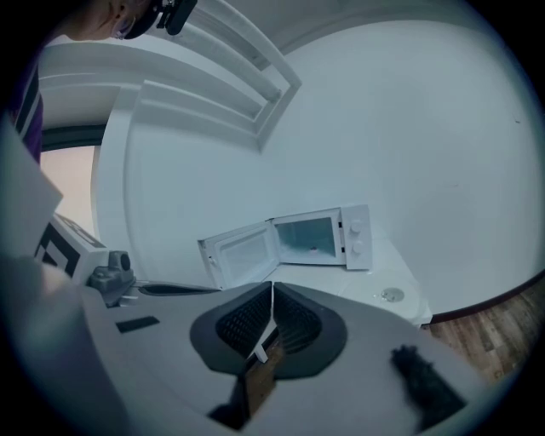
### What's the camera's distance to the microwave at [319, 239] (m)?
Roughly 0.768 meters.

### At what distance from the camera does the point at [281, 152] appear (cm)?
93.6 centimeters or so.

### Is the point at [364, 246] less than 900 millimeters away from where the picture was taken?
Yes.

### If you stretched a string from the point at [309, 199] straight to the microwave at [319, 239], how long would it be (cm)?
Looks like 28.6 centimeters.

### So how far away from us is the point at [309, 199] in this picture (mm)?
It's roughly 872 millimeters from the lens.

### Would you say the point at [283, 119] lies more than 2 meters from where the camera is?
No.

